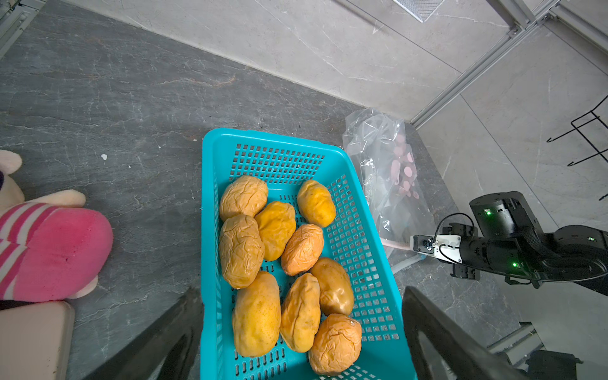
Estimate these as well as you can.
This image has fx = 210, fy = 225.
If the pink striped plush toy were pushed to the right in the image, would it end up nearer the photo's centre?
1: no
2: yes
Answer:
2
Suppose the pink striped plush toy stays put and the gripper edges right from the camera's view. Does the gap between them shrink?
1: yes
2: no
Answer:
2
